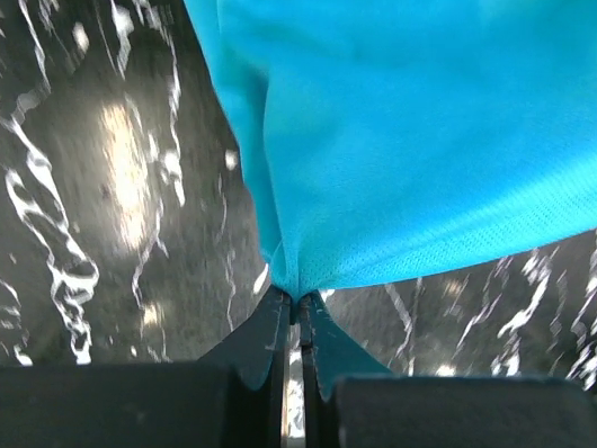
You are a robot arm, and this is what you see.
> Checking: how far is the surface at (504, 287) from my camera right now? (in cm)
about 28.6 centimetres
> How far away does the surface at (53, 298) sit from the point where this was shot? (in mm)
about 249 millimetres
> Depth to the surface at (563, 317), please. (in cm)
about 30.1 centimetres
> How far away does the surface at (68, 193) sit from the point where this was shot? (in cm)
about 23.2 centimetres
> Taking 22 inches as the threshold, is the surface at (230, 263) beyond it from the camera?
no
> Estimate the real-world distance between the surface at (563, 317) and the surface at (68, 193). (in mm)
about 325 millimetres
